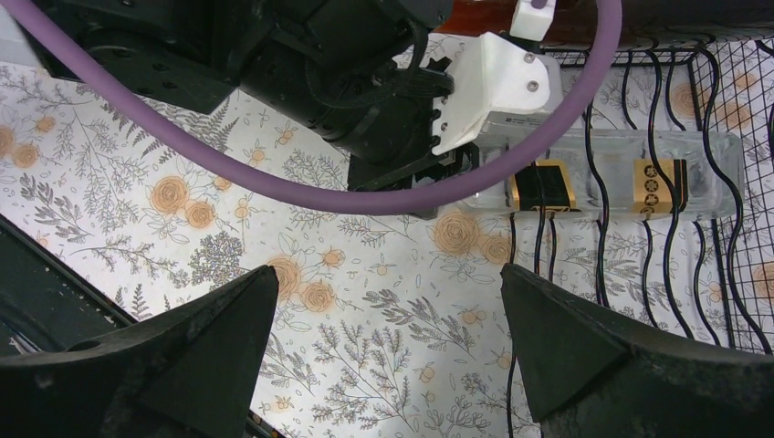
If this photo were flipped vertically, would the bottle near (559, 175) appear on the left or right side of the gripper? right
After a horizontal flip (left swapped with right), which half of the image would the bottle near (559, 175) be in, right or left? left
